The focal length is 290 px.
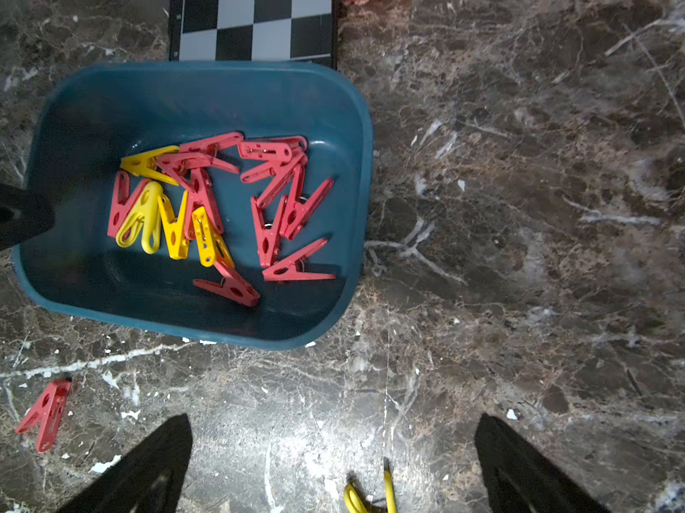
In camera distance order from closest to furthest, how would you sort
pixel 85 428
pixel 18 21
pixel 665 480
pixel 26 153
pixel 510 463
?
pixel 510 463 < pixel 665 480 < pixel 85 428 < pixel 26 153 < pixel 18 21

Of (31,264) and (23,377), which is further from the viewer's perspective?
(23,377)

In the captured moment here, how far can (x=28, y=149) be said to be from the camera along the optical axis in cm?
28.5

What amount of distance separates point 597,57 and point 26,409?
551 mm

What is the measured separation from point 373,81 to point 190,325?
0.741ft

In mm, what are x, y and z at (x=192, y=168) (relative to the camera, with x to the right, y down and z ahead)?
(-128, -70, 242)

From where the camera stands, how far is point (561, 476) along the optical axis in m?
0.070

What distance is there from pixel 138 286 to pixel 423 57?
0.985 feet

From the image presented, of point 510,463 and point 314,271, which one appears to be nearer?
point 510,463

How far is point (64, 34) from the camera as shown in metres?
0.295

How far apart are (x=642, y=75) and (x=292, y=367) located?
1.076 ft

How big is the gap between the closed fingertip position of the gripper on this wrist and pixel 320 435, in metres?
0.144

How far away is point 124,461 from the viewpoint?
6.9cm

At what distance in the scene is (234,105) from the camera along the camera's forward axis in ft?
0.728

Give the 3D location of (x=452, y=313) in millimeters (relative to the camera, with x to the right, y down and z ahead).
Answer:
(81, 40, 216)

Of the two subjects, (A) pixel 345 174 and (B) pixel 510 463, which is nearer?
(B) pixel 510 463

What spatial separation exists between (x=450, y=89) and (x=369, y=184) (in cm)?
13.1

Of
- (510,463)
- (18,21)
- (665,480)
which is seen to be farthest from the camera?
(18,21)

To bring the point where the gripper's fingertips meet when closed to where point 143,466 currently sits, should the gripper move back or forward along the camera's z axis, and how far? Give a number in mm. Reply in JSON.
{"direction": "back", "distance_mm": 26}

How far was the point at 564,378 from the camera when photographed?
0.664 feet

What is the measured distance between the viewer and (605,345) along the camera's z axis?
20.2 centimetres

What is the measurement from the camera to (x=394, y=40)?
9.78 inches

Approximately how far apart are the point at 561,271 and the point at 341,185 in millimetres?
171

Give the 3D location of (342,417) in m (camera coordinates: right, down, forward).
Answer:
(0.000, 0.114, 0.216)

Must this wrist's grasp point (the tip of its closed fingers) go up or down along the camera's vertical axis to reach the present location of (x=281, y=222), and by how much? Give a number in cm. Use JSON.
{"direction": "up", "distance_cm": 7.7}

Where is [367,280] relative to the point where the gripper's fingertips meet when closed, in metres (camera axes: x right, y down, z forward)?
(0.023, -0.035, 0.133)

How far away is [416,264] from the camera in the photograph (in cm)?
22.4
